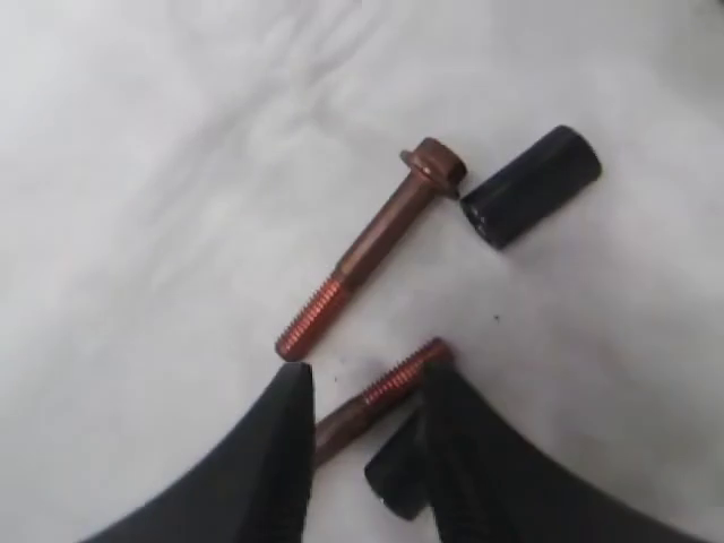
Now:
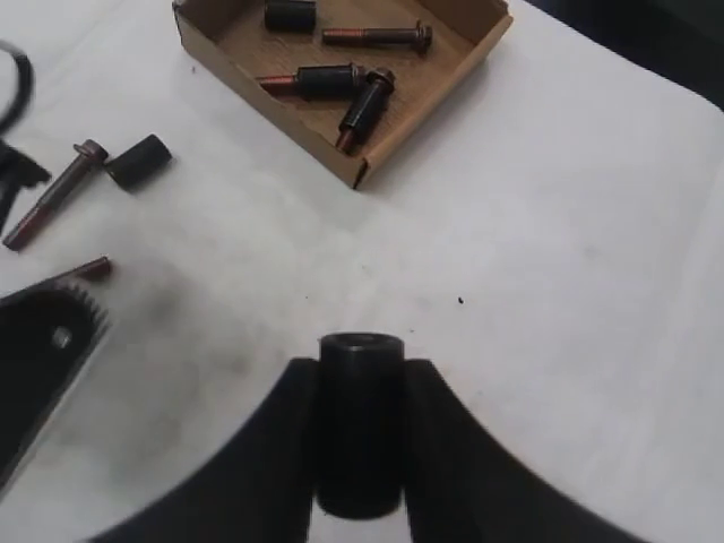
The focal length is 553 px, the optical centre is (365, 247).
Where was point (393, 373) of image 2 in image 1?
on the gripper
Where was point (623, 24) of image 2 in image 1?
out of view
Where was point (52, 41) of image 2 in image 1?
out of view
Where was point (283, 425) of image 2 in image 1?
on the gripper
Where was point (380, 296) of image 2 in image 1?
out of view
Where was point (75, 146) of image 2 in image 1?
[404, 155]
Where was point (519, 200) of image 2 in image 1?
out of view
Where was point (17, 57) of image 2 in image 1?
out of view
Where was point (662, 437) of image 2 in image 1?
out of view
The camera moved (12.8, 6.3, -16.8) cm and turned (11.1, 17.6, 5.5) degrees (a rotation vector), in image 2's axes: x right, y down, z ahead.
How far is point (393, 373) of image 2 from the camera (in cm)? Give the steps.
In image 1: it moves with the camera, so can't triangulate
Estimated depth ≈ 10.7 cm
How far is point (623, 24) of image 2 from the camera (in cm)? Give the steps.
In image 1: out of view, so can't triangulate
Estimated depth ≈ 43.4 cm
